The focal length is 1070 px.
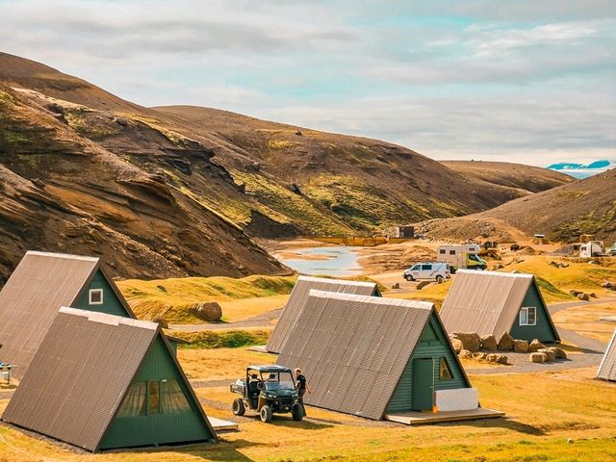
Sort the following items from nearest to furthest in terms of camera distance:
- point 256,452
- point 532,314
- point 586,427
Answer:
point 256,452 → point 586,427 → point 532,314

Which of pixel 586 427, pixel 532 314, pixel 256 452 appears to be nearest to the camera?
pixel 256 452

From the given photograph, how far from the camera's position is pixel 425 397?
44656mm

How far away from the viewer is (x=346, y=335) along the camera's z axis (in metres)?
48.0

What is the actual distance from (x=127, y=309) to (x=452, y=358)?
1794cm

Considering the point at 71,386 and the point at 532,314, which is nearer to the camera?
the point at 71,386

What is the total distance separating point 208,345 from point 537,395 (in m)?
23.2

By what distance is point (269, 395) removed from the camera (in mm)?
42031

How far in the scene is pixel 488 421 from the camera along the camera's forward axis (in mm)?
43562

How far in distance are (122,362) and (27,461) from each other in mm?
5017

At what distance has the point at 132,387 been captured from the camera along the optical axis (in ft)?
118

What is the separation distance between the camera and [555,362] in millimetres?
63438

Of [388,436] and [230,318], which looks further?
[230,318]

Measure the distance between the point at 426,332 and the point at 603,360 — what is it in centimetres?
1583

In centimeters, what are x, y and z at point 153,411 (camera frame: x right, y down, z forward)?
(-526, 615, 3644)

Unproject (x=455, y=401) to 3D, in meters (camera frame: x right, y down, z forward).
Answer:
(6.21, 7.19, 45.00)

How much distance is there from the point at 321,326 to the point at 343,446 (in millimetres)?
13514

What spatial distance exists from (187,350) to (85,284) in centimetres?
1215

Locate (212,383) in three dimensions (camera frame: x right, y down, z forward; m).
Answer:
(-4.60, 7.33, 51.41)

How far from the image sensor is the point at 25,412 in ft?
128

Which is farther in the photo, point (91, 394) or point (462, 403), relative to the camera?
point (462, 403)

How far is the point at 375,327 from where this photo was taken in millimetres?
46688

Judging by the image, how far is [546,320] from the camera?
71750 mm
